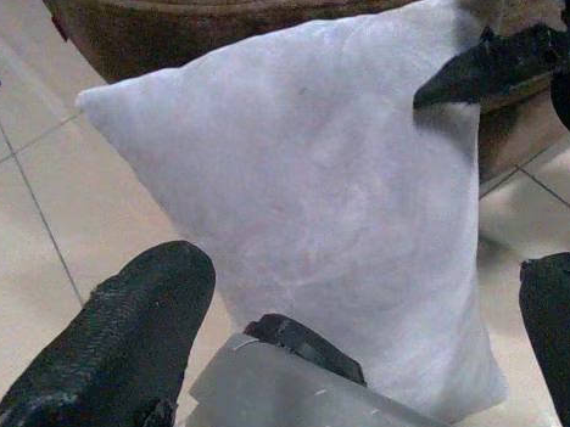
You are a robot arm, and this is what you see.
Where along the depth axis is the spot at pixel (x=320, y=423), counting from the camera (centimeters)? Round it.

20 cm

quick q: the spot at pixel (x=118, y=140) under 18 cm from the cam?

no

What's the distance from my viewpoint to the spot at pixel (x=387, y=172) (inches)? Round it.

12 in

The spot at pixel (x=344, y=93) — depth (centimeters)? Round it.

30 cm

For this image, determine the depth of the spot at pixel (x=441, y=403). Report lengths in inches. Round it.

18 in

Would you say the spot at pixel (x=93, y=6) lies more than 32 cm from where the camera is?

yes

